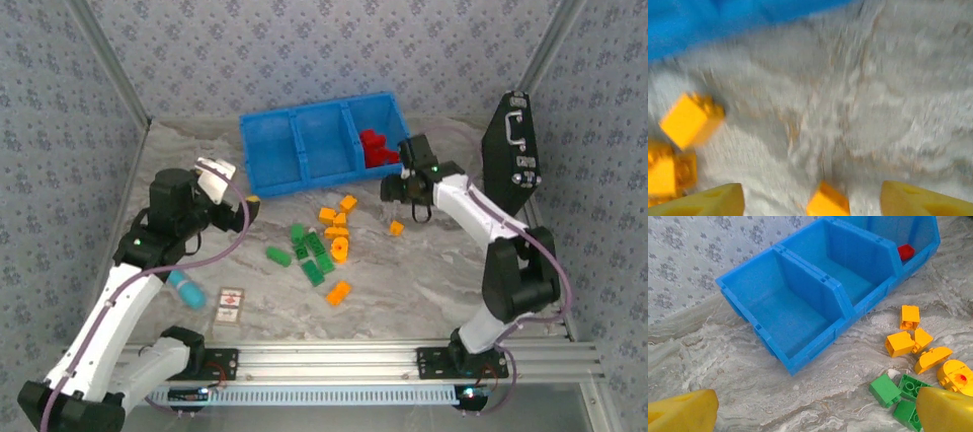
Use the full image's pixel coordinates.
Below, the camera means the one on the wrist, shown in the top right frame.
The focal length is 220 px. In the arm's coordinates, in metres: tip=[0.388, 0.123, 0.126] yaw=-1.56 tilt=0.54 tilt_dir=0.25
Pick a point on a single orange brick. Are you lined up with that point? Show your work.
Single orange brick: at (827, 212)
Where the gripper would land: (828, 158)
Offset right in the picture ≈ 0.000 m
Offset up in the picture ≈ -0.040 m
Picture right, in the arm's axes = (cos(yaw), sin(yaw)) = (cos(-1.56), sin(-1.56)) = (0.011, -1.000)
Picture up, in the arm's axes = (-sin(yaw), cos(yaw)) = (1.000, 0.011)
Move = offset right * picture right + offset up * picture up = 0.000 * (0.011, -1.000) + (-0.040) * (1.000, 0.011) = (-0.040, 0.000) m
New position = tip + move = (0.388, 0.123) + (-0.040, 0.000) = (0.348, 0.123) m
Distance to move = sqrt((-0.040)^2 + 0.000^2) = 0.040 m
Lined up (within 0.02 m)? 0.040 >= 0.02, so no
